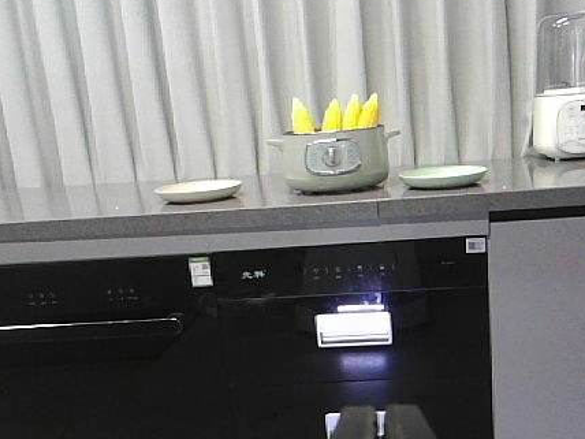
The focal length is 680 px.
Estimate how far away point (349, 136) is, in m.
1.442
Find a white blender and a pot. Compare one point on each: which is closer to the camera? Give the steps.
White blender: pixel (574, 103), depth ≈ 170.3 cm
Pot: pixel (341, 160), depth ≈ 144.1 cm
Depths: 144.1 < 170.3
Closer: pot
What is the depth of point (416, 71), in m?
1.921
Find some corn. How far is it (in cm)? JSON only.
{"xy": [368, 119], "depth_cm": 154.8}
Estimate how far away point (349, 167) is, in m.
1.450
